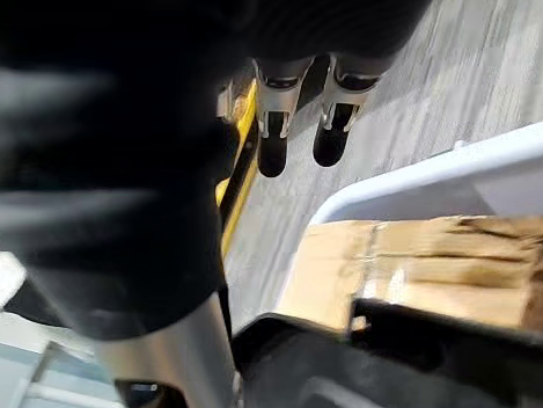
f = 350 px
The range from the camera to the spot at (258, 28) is 7 centimeters.
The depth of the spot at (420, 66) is 103 centimeters.
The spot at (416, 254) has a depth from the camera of 17 centimeters.
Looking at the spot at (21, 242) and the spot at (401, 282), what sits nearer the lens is the spot at (21, 242).
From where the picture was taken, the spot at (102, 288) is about 6 centimeters away.
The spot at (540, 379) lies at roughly 7 centimeters from the camera.
